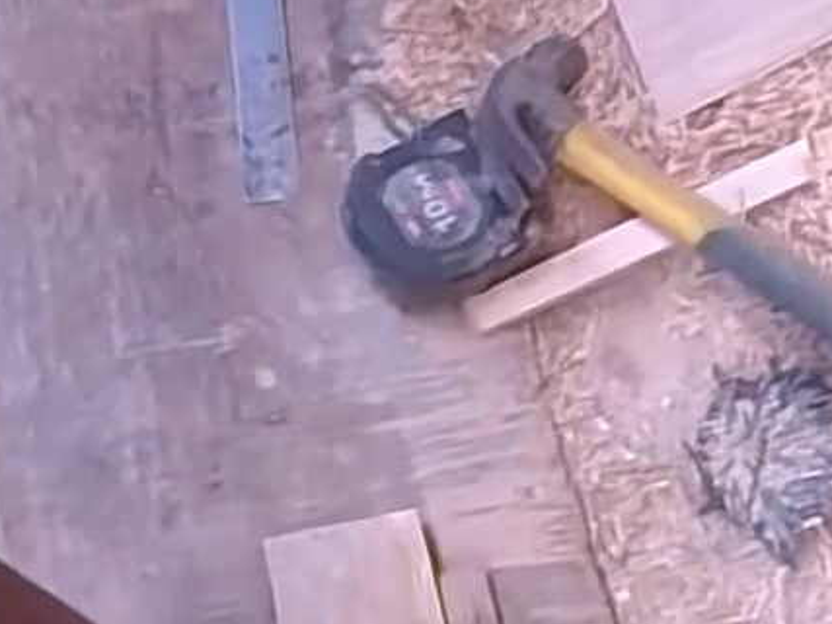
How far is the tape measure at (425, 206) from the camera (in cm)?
58.8
